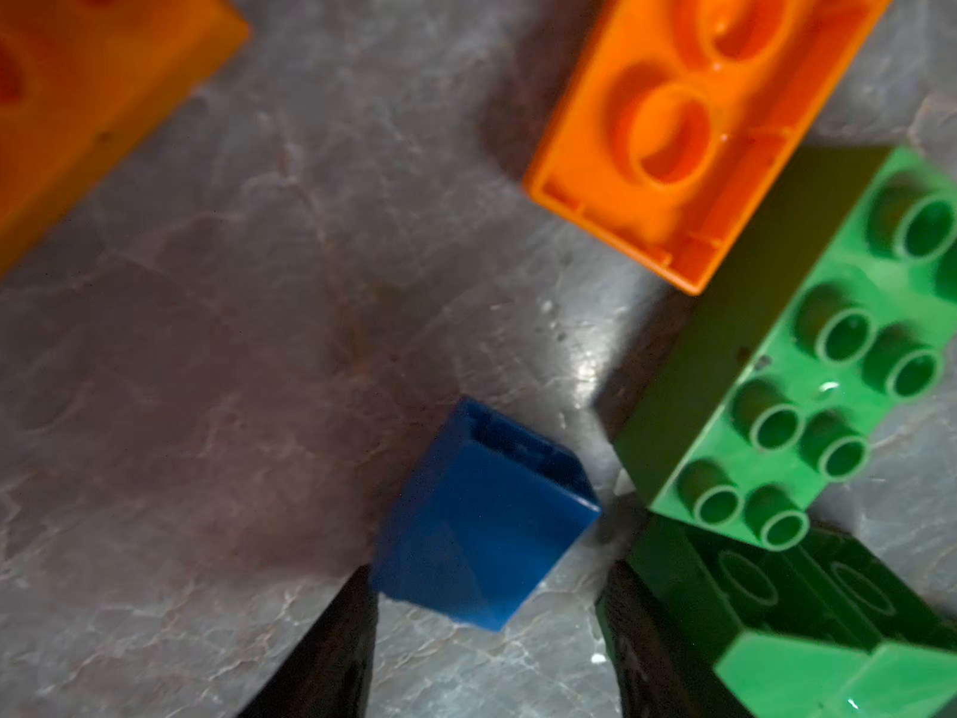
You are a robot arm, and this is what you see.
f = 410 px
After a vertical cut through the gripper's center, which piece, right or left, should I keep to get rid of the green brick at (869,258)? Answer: Left
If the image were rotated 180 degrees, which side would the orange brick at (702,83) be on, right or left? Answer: Left
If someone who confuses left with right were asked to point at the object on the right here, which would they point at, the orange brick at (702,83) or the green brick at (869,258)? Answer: The orange brick
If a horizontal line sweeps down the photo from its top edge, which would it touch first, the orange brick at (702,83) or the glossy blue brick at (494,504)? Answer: The orange brick
